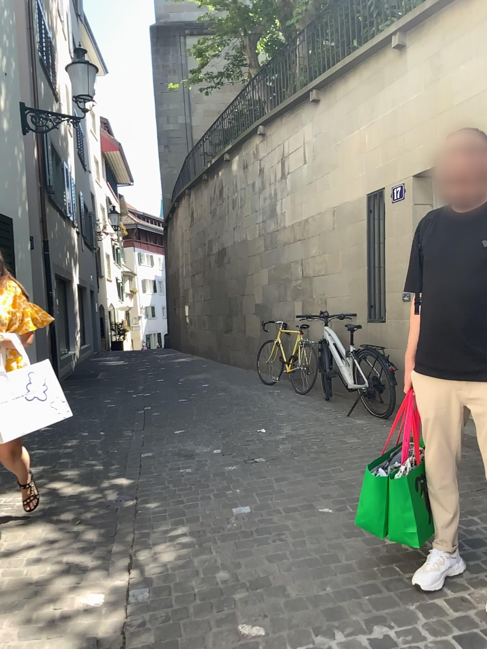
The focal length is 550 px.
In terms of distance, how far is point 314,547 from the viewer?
2768mm

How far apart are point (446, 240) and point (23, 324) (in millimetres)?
2305

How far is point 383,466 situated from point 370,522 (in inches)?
9.7

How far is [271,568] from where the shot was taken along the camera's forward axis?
2592 millimetres

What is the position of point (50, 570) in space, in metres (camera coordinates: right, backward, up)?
(-0.96, -2.69, -1.22)

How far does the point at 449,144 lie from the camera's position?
2.05 meters

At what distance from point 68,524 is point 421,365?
2.31 m

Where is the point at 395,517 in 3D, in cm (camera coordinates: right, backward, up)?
(64, -232, -83)

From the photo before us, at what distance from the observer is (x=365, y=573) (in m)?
2.47

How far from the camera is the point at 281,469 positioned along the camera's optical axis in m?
4.08

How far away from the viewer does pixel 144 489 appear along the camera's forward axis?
3.87 meters

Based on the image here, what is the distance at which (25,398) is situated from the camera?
117 inches

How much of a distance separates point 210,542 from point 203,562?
0.76ft

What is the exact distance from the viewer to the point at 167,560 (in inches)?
109

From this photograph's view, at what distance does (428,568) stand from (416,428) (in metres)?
0.57

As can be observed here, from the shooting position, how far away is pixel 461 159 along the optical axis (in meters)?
2.01

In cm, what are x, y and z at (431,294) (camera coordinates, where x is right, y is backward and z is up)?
(73, -213, 11)
